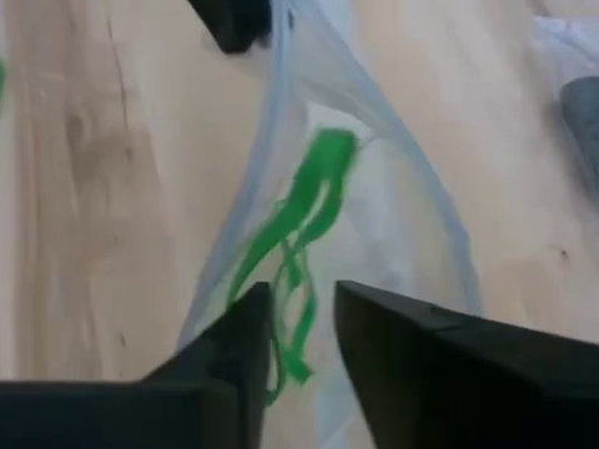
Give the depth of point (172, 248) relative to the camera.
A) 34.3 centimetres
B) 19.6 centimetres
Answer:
B
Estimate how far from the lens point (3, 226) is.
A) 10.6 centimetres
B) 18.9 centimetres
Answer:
B
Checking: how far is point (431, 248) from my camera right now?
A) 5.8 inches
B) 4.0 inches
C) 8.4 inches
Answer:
C
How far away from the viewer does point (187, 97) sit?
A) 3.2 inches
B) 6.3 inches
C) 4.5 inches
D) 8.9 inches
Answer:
D
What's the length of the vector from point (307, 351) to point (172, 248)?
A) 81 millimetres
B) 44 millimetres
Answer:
A
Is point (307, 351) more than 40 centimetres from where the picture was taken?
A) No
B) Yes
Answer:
A
